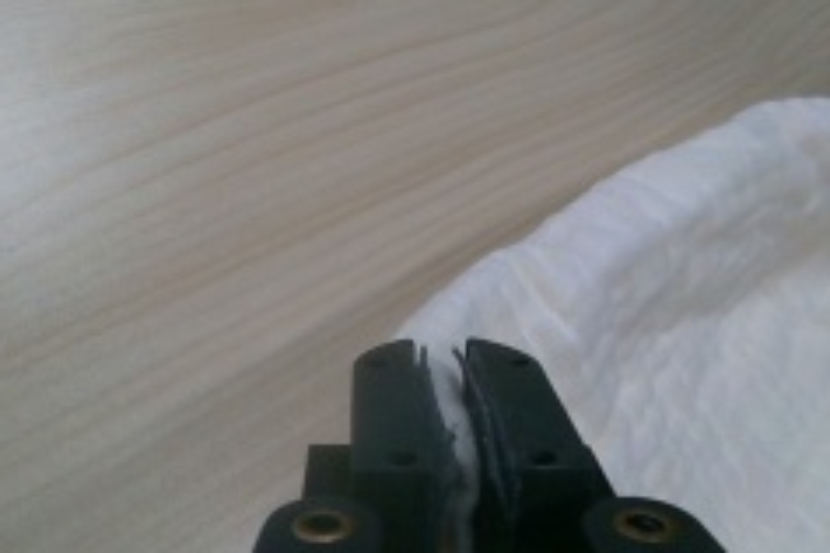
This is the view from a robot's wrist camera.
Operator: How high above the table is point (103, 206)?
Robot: 0.0 centimetres
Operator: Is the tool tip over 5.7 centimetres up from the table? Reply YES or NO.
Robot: NO
